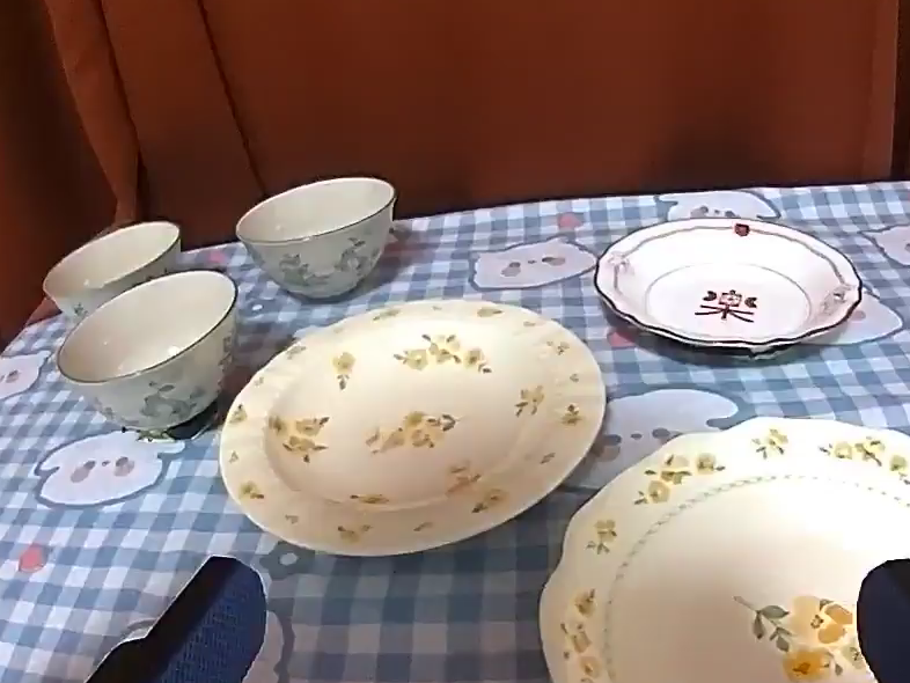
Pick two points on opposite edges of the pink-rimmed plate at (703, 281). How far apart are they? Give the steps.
Actual span ≈ 17.7 cm
Opposite edges: (596, 271), (860, 297)
Span in pixels = sqrt((860 - 596)^2 + (297 - 271)^2) = 265 px
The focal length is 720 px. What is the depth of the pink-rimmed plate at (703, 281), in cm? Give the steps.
Depth = focal length * actual span / span in pixels = 720 * 17.7 / 265 = 48.1 cm
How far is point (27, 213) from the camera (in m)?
0.59
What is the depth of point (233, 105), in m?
0.57
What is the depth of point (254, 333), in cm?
51.3
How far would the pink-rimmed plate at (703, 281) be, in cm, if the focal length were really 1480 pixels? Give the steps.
Depth = focal length * actual span / span in pixels = 1480 * 17.7 / 265 = 98.9 cm
